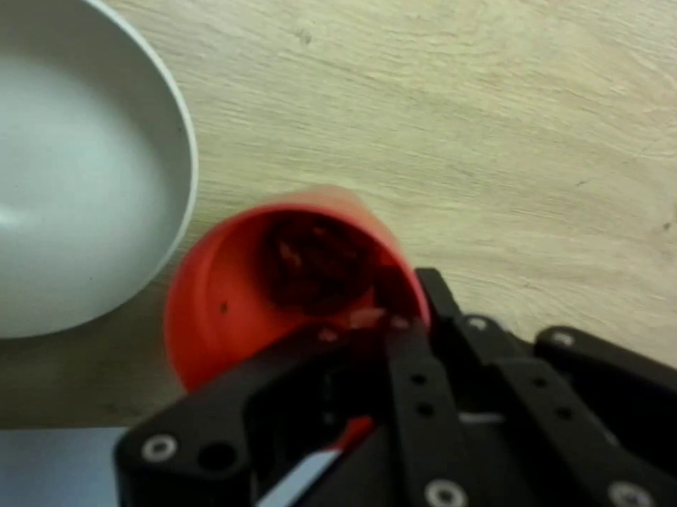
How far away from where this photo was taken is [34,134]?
0.238 m

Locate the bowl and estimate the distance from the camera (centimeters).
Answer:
(19,169), 24.0 centimeters

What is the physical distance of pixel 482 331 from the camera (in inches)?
5.02

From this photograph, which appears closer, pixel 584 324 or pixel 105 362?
pixel 105 362

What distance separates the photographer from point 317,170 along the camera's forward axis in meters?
0.311

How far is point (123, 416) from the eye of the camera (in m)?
0.323

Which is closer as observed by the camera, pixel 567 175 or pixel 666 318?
pixel 567 175

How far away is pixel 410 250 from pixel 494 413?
0.260m

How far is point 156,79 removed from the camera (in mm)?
201

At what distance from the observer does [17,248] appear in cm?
24.0

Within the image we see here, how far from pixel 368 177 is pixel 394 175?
1.9cm

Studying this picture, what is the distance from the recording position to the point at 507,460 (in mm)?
88

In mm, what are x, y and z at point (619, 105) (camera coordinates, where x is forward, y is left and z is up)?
(385, -200, 106)

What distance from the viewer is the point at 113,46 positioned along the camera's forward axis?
19.7 centimetres

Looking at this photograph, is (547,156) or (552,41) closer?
(552,41)

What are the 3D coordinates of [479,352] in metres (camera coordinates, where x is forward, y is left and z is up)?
(0.118, -0.031, -0.022)

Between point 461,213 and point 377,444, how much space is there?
294 mm

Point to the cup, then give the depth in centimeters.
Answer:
[223, 310], 17.3 centimeters

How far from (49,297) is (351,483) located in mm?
202
